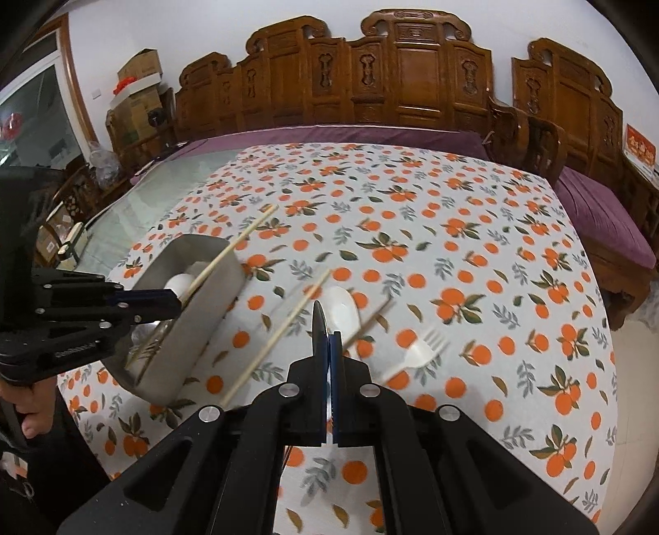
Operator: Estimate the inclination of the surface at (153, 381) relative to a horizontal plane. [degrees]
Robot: 88
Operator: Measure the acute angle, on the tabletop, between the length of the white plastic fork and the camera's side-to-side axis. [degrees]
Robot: 36
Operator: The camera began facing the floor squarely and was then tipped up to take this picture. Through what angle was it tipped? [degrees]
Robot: 44
